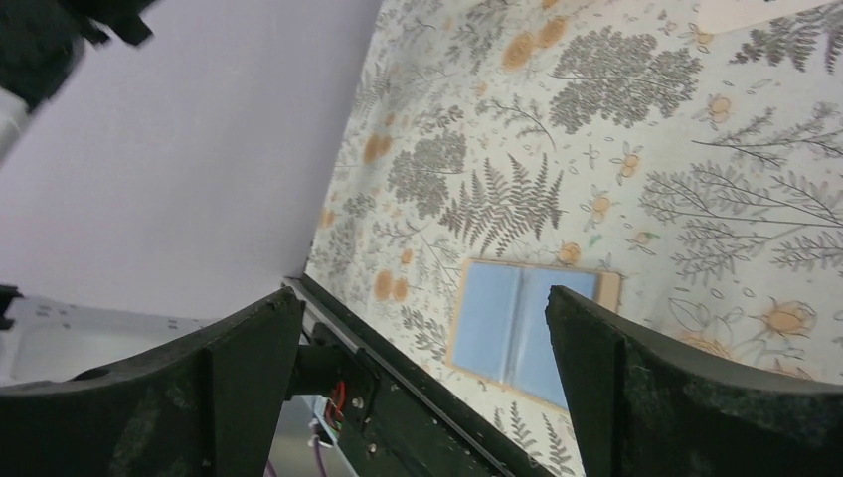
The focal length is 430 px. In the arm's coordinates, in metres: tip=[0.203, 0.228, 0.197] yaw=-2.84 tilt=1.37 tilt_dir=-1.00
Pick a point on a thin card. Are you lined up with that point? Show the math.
Thin card: at (712, 22)
Going straight down, the gripper lands at: (676, 340)
Offset right in the picture ≈ 0.064 m
Offset up in the picture ≈ 0.200 m
Picture right, in the arm's axes = (cos(yaw), sin(yaw)) = (cos(-2.84), sin(-2.84)) = (-0.955, -0.297)
Picture up, in the arm's axes = (-sin(yaw), cos(yaw)) = (0.297, -0.955)
Move = offset right × picture right + offset up × picture up = 0.064 × (-0.955, -0.297) + 0.200 × (0.297, -0.955) = (-0.002, -0.210) m
Goal = tip + move = (0.203, 0.228) + (-0.002, -0.210) = (0.201, 0.018) m
Distance to move = √((-0.002)² + (-0.210)²) = 0.210 m
Lined up (within 0.02 m)? 0.210 ≥ 0.02, so no
